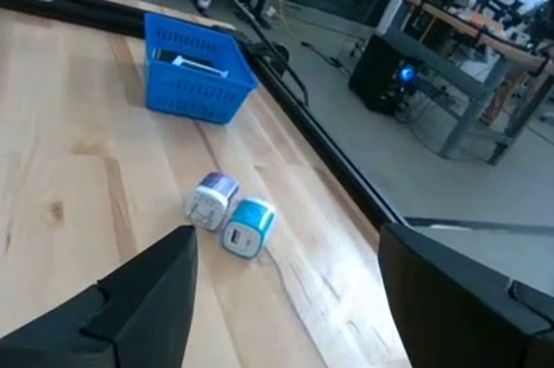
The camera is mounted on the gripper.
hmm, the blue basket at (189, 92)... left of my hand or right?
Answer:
left
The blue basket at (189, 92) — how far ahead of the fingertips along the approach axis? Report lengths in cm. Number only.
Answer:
36.4
